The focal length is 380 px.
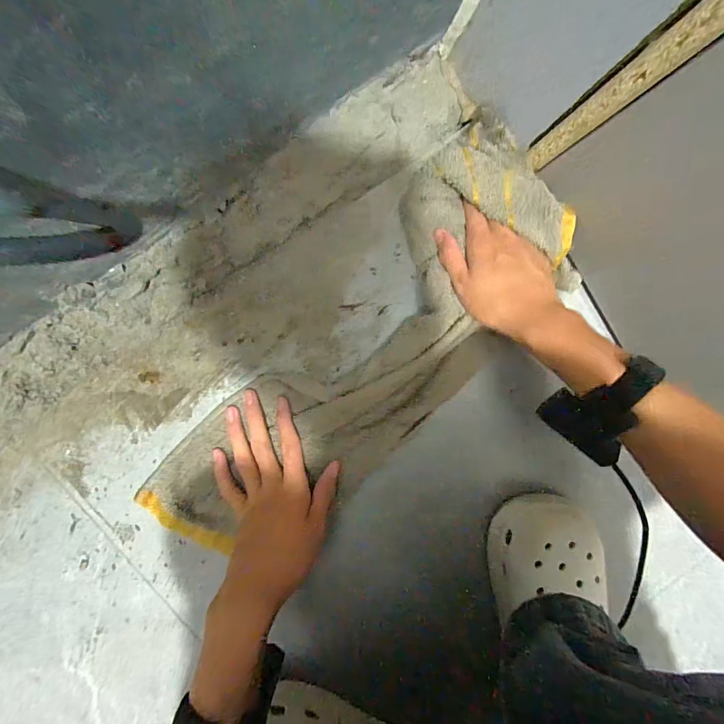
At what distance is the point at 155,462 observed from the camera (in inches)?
14.15

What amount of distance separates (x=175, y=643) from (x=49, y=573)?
13.5 centimetres

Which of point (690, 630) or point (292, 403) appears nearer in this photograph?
point (292, 403)

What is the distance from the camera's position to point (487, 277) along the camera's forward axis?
34.4 centimetres

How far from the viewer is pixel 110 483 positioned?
356mm

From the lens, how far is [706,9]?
19.1cm

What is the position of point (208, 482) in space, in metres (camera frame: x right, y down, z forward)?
(-0.144, 0.113, 0.361)

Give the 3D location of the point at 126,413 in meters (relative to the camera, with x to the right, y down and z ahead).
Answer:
(-0.217, 0.047, 0.354)

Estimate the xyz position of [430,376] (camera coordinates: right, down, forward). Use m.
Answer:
(0.067, 0.014, 0.377)

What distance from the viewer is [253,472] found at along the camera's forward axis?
35.1 cm

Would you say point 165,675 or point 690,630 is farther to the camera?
point 690,630

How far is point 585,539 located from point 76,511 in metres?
0.48

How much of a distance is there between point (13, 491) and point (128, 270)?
0.23m

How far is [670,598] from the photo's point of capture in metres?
0.44

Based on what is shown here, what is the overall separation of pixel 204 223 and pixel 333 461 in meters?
0.24

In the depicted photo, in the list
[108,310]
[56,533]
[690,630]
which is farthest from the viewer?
[690,630]

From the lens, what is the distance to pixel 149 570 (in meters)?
0.37

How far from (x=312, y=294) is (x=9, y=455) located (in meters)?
0.31

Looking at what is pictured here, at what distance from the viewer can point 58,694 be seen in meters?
0.36

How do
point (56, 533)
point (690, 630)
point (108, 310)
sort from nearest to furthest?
1. point (108, 310)
2. point (56, 533)
3. point (690, 630)

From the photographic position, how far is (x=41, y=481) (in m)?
0.35

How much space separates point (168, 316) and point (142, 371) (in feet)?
0.19

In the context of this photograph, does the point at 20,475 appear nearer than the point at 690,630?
Yes
